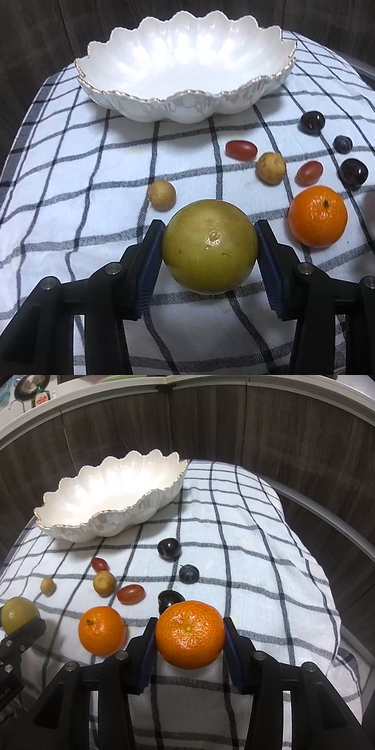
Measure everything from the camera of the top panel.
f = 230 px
Prompt: The yellow-green fruit at pixel <210, 246> width? (in cm) A rough figure will do.
Response: Approx. 4 centimetres

Prompt: Between the yellow-green fruit at pixel <210, 246> and the white scalloped bowl at pixel <186, 100>, what's closest to the camera?
Response: The yellow-green fruit

